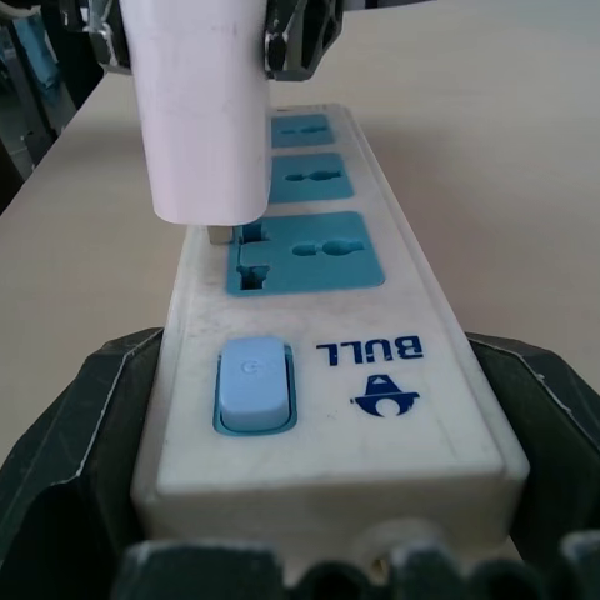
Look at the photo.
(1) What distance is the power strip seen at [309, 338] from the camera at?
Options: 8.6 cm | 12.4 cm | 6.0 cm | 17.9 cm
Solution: 8.6 cm
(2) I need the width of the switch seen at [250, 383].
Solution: 1.1 cm.
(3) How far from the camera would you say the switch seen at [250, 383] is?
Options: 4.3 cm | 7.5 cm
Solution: 7.5 cm
